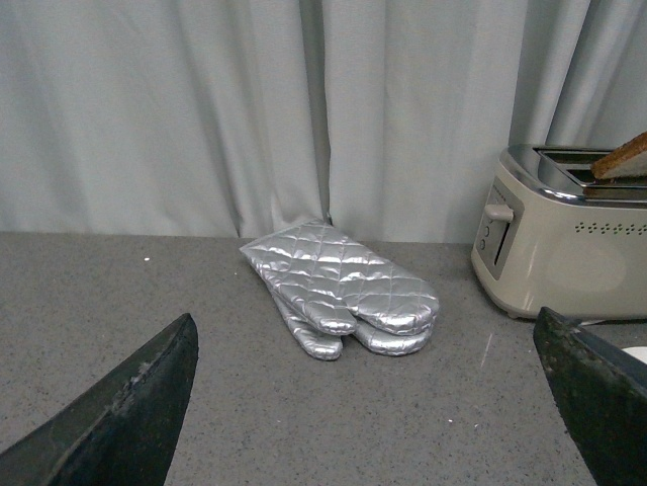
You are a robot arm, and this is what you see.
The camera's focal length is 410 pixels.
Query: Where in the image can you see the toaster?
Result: column 555, row 243
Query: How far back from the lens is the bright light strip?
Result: No bright light strip visible
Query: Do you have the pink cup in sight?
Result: No
